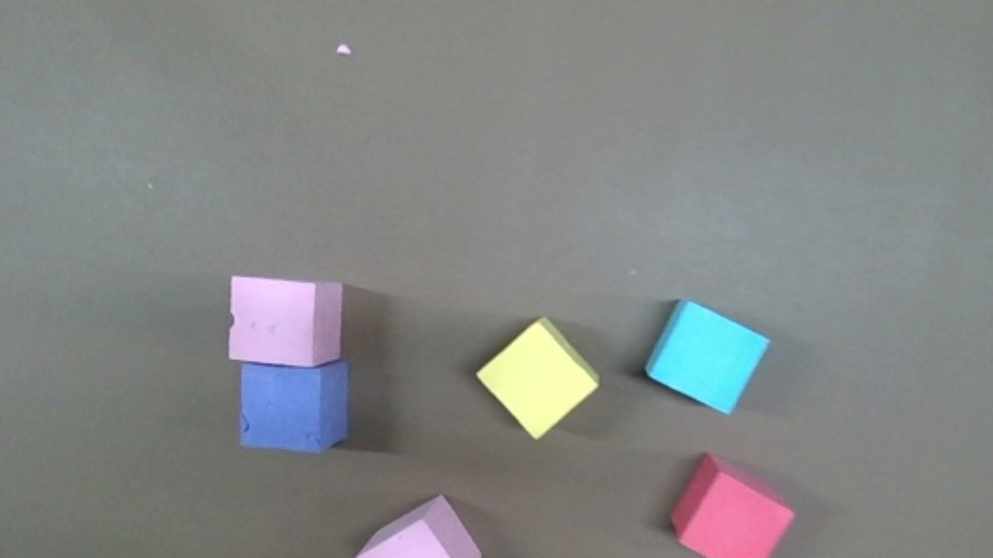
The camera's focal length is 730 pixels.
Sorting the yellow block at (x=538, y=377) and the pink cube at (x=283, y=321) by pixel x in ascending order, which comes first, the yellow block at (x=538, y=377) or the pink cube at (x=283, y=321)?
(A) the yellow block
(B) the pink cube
B
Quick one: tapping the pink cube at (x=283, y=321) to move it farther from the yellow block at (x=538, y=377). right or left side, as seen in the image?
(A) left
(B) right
B
